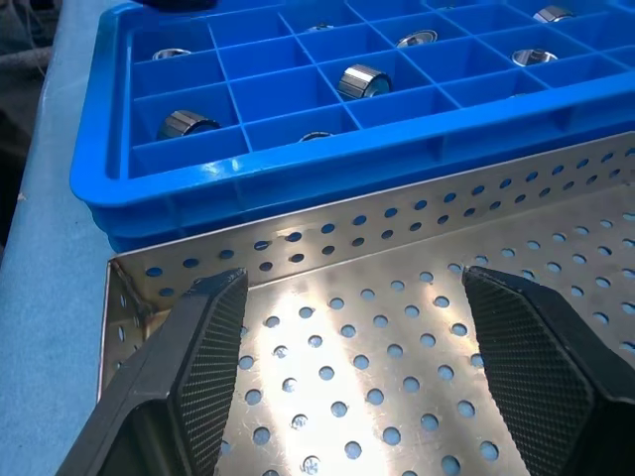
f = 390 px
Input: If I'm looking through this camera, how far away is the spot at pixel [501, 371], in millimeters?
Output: around 84 millimeters
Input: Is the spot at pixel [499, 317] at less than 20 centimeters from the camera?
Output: yes
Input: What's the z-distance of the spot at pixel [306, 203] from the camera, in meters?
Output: around 0.177 meters
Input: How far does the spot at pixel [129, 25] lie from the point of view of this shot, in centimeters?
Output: around 27.9 centimeters
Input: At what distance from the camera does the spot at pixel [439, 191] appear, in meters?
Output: around 0.183 meters
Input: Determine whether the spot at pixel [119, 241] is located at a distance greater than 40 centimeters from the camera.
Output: no
